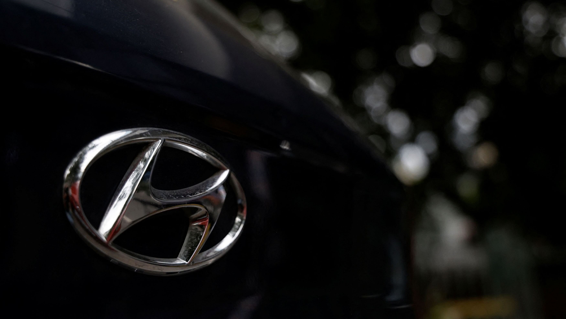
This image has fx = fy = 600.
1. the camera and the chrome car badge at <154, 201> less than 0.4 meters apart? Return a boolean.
True
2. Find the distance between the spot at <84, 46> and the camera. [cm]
Approx. 32.9 centimeters
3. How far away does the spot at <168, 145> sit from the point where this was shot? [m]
Approx. 0.346 meters
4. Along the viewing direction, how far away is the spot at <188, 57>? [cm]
Approx. 38.3 centimeters
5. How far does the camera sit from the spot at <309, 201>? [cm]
Approx. 42.3 centimeters
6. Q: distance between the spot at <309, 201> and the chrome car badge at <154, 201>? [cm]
Approx. 12.8 centimeters
